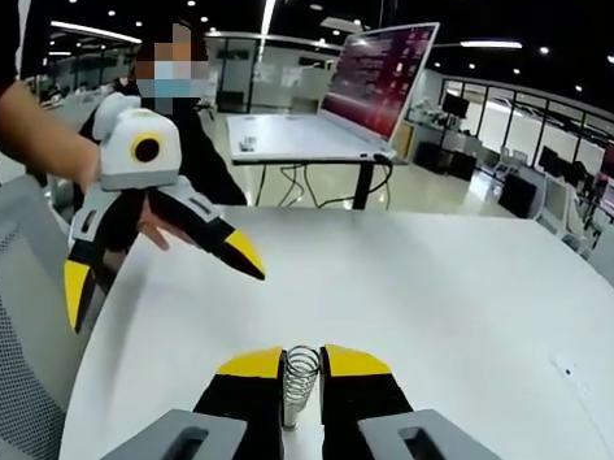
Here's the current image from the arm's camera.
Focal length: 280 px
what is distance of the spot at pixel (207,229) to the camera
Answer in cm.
Depth: 23.1cm.
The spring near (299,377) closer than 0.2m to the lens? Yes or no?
yes
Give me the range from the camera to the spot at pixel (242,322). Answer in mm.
Close to 278mm.
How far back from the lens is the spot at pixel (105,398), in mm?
Approximately 158mm.
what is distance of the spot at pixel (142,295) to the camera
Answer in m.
0.280m, roughly.
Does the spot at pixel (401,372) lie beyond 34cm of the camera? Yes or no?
no
